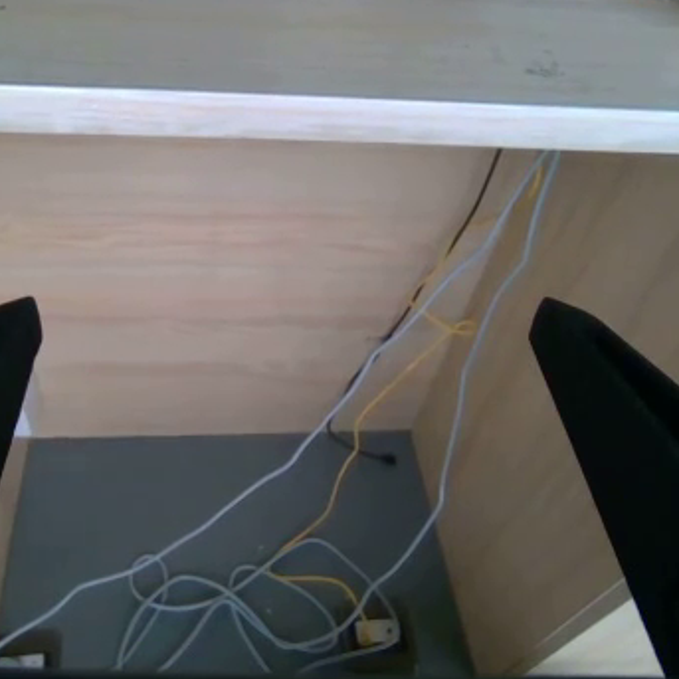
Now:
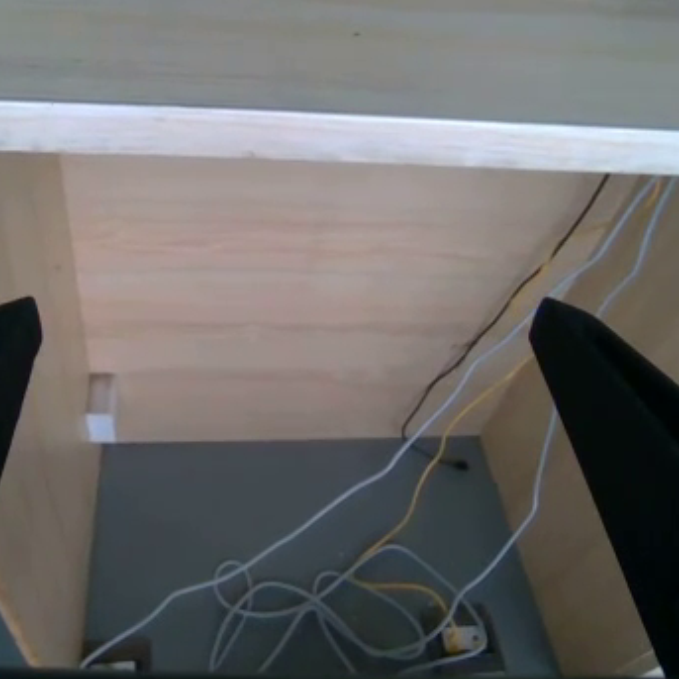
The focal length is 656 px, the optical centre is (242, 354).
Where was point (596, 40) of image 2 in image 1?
[254, 12]
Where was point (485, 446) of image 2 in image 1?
[415, 440]
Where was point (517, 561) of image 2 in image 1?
[439, 555]
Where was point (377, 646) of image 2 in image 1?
[287, 639]
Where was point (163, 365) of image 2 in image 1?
[77, 358]
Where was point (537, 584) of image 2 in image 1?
[455, 579]
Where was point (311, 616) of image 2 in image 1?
[224, 609]
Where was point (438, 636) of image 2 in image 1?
[350, 629]
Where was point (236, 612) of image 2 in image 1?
[149, 605]
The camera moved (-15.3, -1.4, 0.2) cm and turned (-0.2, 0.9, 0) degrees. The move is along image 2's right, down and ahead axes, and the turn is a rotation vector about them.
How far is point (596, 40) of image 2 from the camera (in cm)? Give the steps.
Match in image 1: (254, 12)
Lens distortion: small
With the camera's turn undone = (254, 12) rotated by (0.2, -0.9, 0) degrees = (244, 9)
Parallax in x = 244 - 596 = -352 px
Pixels from centre = 244 - 242 = 2 px
Depth = (focal length * move right - pixels from centre * move ahead) / parallax = (656 * (-15.3) - 2 * 0.2) / (-352) = (-10036.8 - 0.4) / (-352) = -10037.2 / (-352) = 28.5 cm
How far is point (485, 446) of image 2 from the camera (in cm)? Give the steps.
Match in image 1: (415, 440)
Lens distortion: small
With the camera's turn undone = (415, 440) rotated by (0.2, -0.9, 0) degrees = (404, 437)
Parallax in x = 404 - 485 = -81 px
Pixels from centre = 404 - 242 = 162 px
Depth = (focal length * move right - pixels from centre * move ahead) / parallax = (656 * (-15.3) - 162 * 0.2) / (-81) = (-10036.8 - 32.4) / (-81) = -10069.2 / (-81) = 124.3 cm
